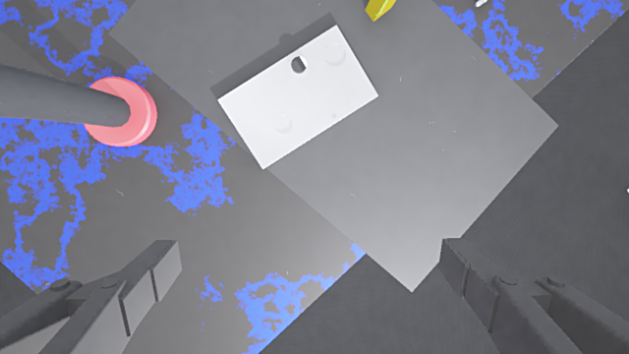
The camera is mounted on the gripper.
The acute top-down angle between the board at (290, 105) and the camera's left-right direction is 32 deg.
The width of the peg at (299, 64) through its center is 0.02 m.
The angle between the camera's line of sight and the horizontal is 84 deg.
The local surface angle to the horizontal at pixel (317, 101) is 0 deg.
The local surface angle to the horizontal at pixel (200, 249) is 0 deg.
